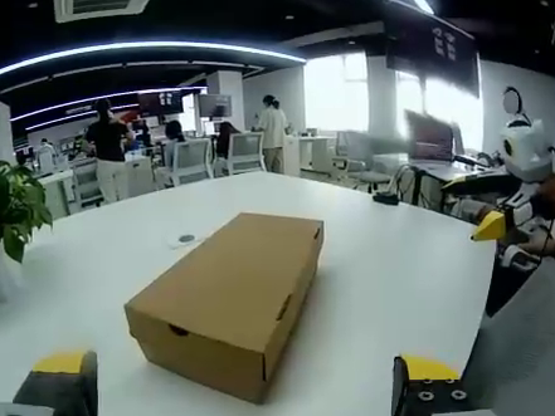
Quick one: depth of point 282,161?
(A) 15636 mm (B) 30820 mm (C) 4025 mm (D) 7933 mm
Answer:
(C) 4025 mm
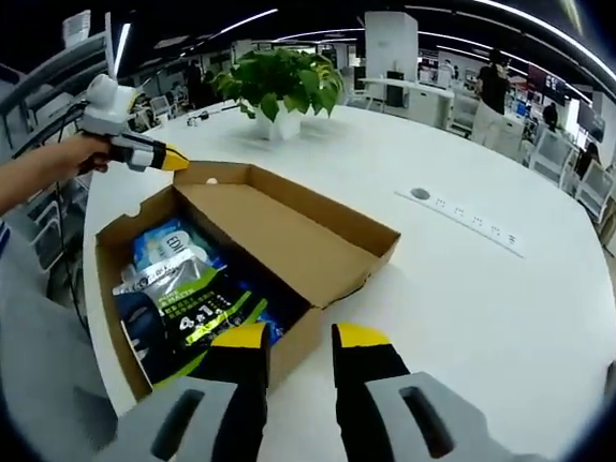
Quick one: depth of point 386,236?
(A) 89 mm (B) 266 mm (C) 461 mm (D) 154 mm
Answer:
(B) 266 mm
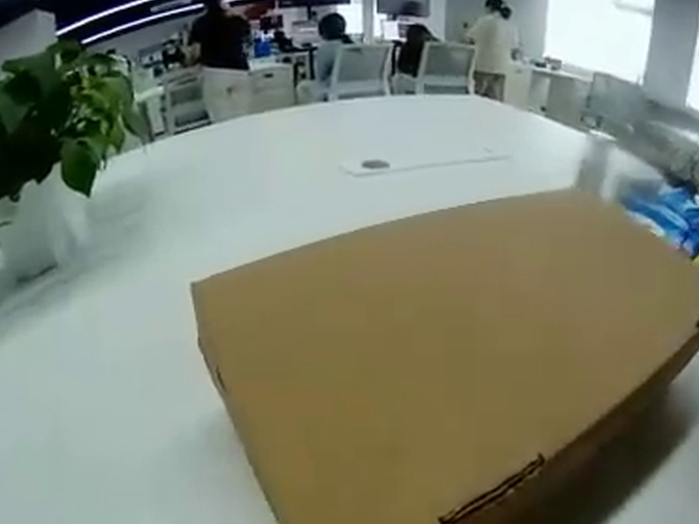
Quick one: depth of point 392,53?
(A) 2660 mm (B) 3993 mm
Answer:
(A) 2660 mm
